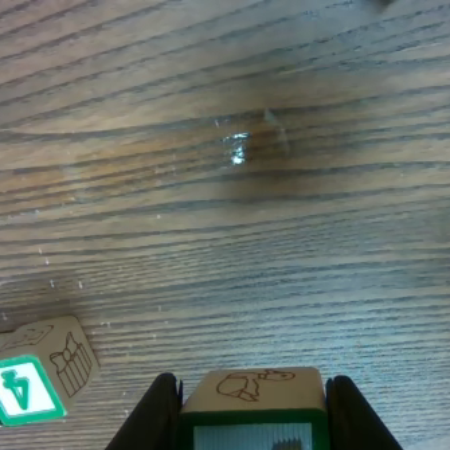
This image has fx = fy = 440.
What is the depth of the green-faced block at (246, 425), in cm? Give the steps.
True size ~ 2.6 cm
Opposite edges: (179, 425), (328, 425)
Apparent size = 328 - 179 = 149 px
Distance from the camera = focal length * true size / apparent size = 440 * 2.6 / 149 = 7.7 cm
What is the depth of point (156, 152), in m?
0.16
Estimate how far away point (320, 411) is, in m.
0.08
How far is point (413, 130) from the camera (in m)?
0.15
